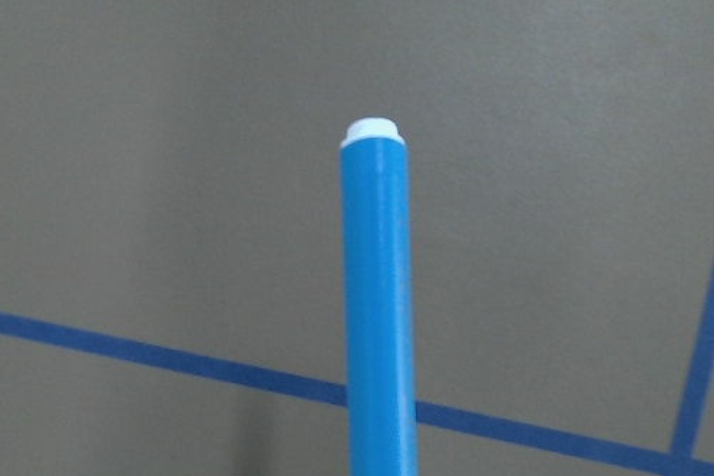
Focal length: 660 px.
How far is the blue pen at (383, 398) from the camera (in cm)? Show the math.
True span ≈ 1.4 cm
Edges: (349, 399), (413, 398)
Span in the image = √((413 − 349)² + (399 − 398)²) = 64 px
Depth = focal length × true span ÷ span in the image = 660 × 1.4 ÷ 64 = 14.4 cm
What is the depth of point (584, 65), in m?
0.298
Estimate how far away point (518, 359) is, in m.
0.296
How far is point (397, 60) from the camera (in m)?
0.304
